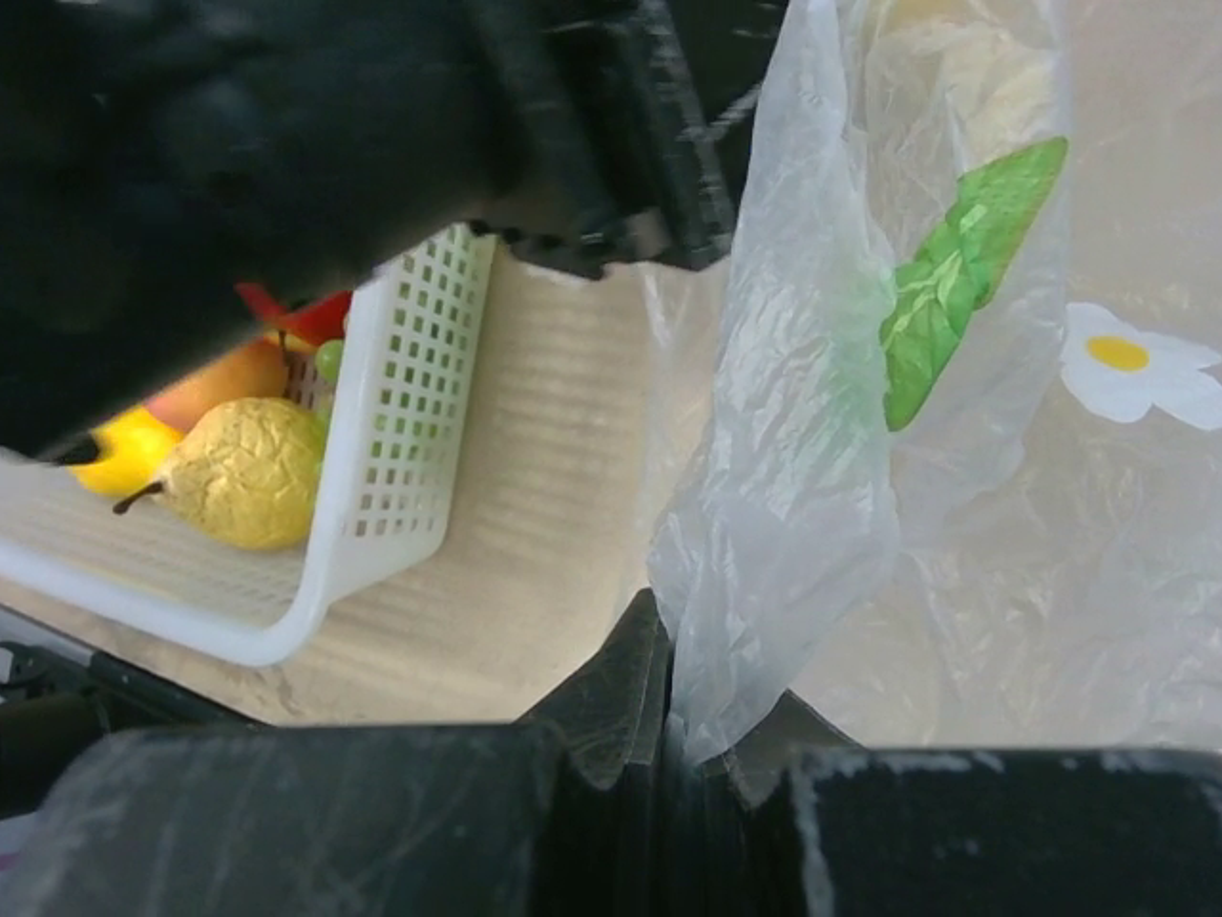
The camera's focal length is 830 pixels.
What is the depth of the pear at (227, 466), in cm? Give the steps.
Real size ≈ 6.1 cm
Opposite edges: (208, 533), (247, 399)
Size in the image = √((247 - 208)² + (533 - 399)²) = 140 px
Distance from the camera = focal length × real size / size in the image = 830 × 6.1 / 140 = 36.2 cm
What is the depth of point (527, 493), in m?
0.379
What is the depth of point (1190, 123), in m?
0.274
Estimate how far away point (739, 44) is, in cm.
17.1
